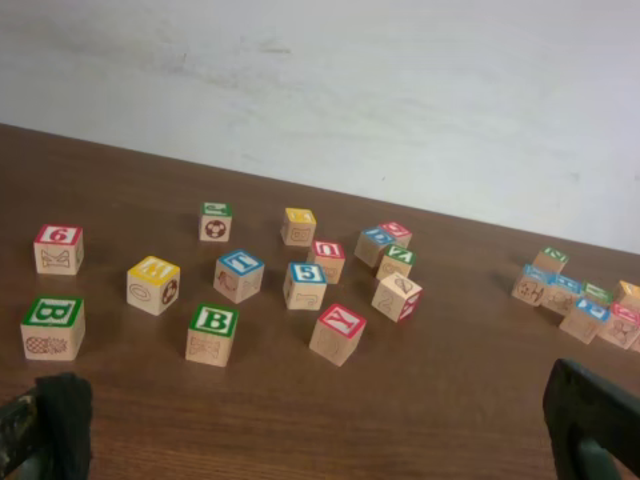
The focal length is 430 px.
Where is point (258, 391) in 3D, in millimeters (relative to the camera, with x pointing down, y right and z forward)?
(105, -43, 300)

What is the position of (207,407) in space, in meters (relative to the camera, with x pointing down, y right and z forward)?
(0.109, -0.074, 0.280)

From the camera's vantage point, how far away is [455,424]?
317 mm

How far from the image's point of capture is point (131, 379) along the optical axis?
0.284 meters

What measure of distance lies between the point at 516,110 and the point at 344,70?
0.236 meters

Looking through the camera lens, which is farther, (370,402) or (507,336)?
(507,336)

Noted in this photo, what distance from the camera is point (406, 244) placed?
496 mm

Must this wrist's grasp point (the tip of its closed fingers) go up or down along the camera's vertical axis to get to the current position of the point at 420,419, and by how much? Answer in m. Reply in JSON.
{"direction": "down", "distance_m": 0.096}

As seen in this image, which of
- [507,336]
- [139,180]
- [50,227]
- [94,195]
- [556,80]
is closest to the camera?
[50,227]

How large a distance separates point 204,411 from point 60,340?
0.341 feet

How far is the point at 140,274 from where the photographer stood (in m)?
0.330

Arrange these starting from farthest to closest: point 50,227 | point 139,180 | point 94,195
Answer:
point 139,180
point 94,195
point 50,227

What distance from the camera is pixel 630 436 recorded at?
0.209ft

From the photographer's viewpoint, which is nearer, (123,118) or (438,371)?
(438,371)

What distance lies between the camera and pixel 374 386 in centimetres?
33.1

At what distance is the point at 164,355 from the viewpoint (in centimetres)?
30.6

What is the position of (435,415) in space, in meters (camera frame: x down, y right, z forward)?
(0.129, 0.084, 0.320)

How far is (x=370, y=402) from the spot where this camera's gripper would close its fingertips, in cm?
24.0

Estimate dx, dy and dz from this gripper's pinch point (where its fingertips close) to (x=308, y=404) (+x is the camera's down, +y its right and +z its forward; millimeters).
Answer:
(81, -4, 205)

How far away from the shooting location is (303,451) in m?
0.269

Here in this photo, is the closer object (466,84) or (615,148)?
(466,84)

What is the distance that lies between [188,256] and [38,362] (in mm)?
163

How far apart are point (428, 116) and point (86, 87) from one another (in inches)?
18.02

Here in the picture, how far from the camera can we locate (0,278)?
1.088ft

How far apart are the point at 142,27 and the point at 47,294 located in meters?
0.365

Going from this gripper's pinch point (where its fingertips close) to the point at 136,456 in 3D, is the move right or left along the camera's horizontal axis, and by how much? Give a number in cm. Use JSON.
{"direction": "left", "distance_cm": 10.0}

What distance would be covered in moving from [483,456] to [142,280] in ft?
0.906
